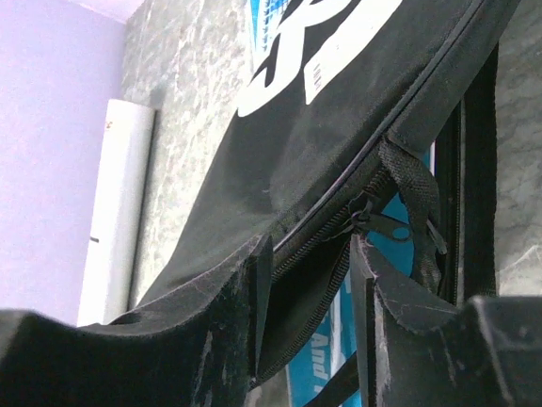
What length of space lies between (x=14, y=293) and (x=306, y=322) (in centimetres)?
71.8

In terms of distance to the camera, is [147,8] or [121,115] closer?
[121,115]

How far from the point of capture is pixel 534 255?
195 millimetres

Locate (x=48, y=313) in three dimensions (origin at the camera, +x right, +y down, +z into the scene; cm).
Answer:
(-38.3, 19.1, 77.2)

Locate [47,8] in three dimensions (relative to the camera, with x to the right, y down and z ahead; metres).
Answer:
(-0.409, -0.362, 0.803)

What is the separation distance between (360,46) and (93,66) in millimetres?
803

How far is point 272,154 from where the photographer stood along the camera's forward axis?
0.190 meters

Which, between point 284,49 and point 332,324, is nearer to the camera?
point 284,49

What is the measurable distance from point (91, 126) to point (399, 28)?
791mm

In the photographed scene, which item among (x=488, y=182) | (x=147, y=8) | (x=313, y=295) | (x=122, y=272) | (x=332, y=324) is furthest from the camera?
(x=147, y=8)

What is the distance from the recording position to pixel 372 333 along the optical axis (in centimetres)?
8.7

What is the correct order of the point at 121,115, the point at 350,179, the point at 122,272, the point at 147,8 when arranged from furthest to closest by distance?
the point at 147,8
the point at 122,272
the point at 121,115
the point at 350,179

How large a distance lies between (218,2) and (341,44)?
39.9 centimetres

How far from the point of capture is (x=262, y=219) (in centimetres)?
17.7

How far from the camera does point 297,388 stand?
317mm

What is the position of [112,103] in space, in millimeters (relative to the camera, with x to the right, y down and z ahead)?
(-227, -146, 624)

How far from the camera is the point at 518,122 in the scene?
0.205 m

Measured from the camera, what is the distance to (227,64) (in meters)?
0.487

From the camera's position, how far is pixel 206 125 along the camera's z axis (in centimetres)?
51.7

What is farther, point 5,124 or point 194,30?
point 5,124

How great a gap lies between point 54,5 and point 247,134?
0.789 metres

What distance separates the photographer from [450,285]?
0.226 m

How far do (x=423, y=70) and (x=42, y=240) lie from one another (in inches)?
31.08
